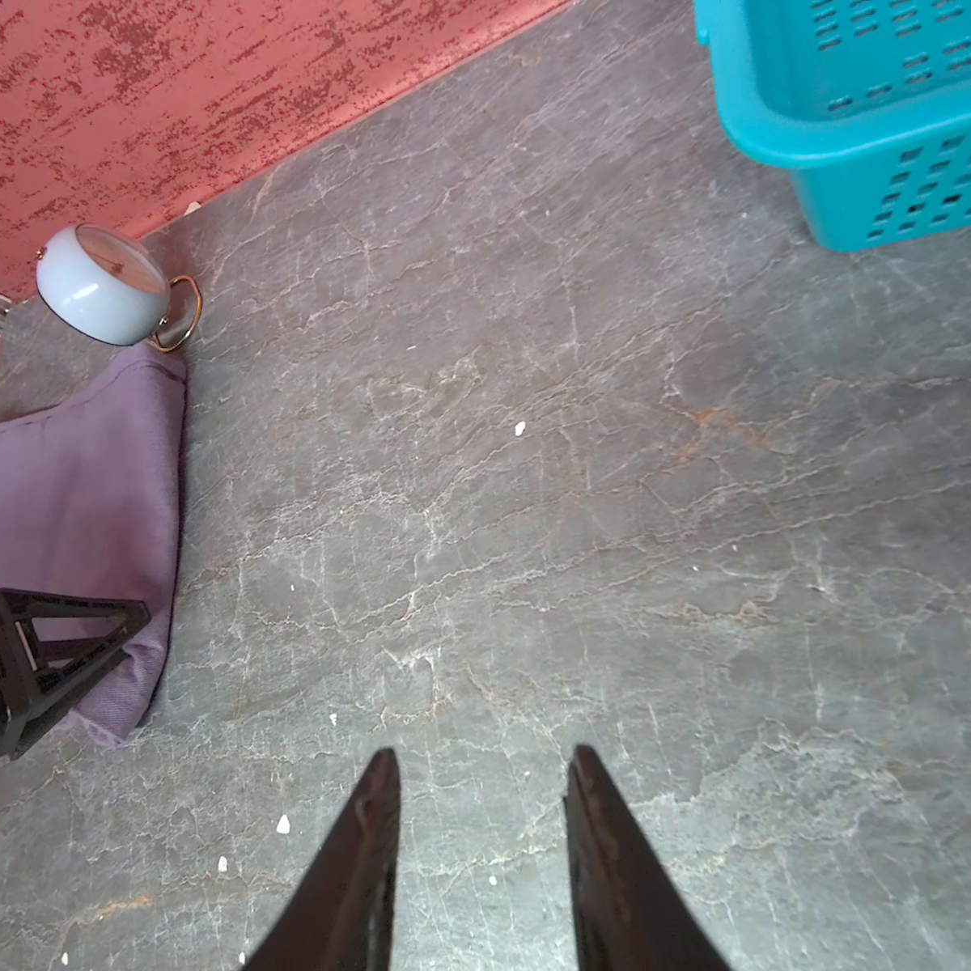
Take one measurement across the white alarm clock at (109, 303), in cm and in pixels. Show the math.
Actual span ≈ 8.5 cm
Opposite edges: (93, 337), (139, 245)
Span in the image = √((139 − 93)² + (337 − 245)²) = 103 px
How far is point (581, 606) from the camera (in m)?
0.258
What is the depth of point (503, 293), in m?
0.330
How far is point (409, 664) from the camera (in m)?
0.290
